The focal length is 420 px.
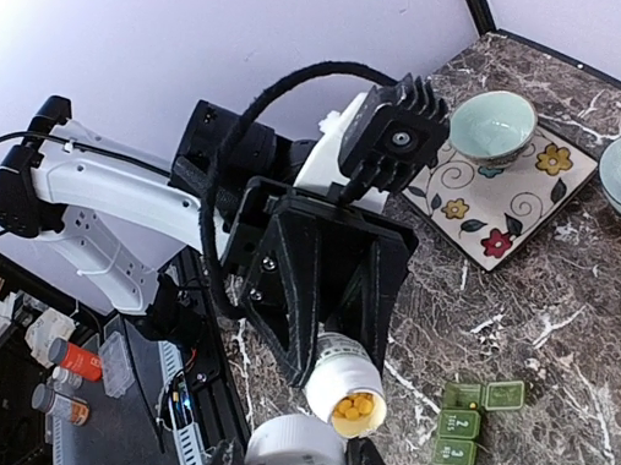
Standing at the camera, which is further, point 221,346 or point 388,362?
point 221,346

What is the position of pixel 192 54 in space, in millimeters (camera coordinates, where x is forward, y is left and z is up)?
(597, 181, 279)

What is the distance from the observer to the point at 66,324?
84.1 cm

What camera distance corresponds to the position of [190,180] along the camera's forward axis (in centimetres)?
27.6

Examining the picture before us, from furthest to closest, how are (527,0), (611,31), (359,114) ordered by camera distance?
(527,0), (611,31), (359,114)

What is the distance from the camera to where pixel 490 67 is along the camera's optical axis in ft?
2.091

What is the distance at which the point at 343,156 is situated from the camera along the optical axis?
0.187 m

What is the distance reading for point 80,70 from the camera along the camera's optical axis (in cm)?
53.9

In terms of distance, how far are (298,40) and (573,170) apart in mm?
464

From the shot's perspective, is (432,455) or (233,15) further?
(233,15)

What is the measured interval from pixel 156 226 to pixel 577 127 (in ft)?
1.754

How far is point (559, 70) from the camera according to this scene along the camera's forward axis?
553 millimetres

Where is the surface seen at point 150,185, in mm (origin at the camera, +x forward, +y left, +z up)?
(319, 128, 38)

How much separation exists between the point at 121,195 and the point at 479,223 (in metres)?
0.397

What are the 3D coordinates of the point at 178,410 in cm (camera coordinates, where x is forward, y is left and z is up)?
(57.7, 20.0, -27.1)

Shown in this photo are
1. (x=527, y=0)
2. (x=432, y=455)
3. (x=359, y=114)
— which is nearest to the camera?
(x=359, y=114)

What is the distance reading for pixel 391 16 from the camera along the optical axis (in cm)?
67.5

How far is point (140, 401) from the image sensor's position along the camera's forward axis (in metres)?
0.627

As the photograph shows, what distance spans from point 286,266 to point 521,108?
0.437 meters

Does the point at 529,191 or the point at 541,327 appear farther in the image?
the point at 529,191

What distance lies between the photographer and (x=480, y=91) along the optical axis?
2.033 feet

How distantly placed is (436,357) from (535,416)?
0.129 meters

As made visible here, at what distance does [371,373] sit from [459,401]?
0.994ft
